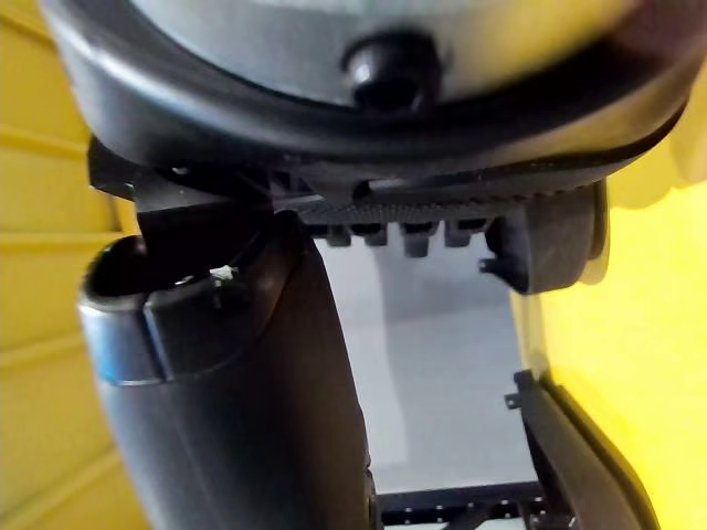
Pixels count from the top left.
Depth to point (333,466), please.
A) 2.7cm B) 12.2cm C) 4.4cm D) 7.3cm
D)

Of point (600,475) and point (655,286), which has the smaller depth?
A) point (655,286) B) point (600,475)
A)

Which is more close to camera, point (574,179) or point (601,335)?
A) point (601,335) B) point (574,179)
B)

